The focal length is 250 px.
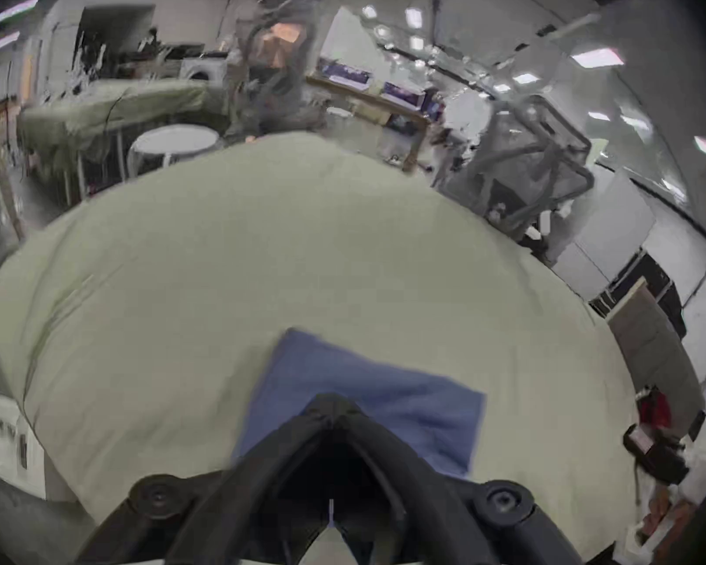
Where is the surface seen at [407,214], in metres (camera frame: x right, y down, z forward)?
(0.142, -0.178, 0.629)

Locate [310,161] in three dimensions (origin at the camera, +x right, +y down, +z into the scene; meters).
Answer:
(-0.121, -0.359, 0.675)

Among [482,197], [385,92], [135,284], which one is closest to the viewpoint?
[135,284]

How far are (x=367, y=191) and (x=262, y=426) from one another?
0.613m

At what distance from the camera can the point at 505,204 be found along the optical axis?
922 mm

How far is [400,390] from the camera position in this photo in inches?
7.16

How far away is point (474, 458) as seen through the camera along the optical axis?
0.730 ft

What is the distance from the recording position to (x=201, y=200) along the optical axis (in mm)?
365

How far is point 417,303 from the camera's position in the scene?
0.381m

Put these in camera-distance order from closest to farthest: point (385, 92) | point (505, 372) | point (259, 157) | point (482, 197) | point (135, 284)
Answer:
point (135, 284), point (505, 372), point (259, 157), point (482, 197), point (385, 92)

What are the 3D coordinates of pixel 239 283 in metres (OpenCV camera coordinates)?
(-0.136, 0.000, 0.278)

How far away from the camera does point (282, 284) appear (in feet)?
0.999

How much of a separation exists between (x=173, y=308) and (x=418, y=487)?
10.51 inches

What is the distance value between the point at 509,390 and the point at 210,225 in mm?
529

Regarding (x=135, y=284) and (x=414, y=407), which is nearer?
(x=414, y=407)

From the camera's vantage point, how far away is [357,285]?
35.6 cm

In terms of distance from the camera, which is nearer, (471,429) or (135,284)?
(471,429)

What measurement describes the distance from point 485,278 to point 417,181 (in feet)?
1.877

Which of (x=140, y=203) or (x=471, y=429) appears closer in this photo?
(x=471, y=429)

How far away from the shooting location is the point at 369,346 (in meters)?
0.288

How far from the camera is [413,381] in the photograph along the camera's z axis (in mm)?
188

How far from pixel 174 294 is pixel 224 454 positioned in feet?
0.581

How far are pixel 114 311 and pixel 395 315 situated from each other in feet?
1.148
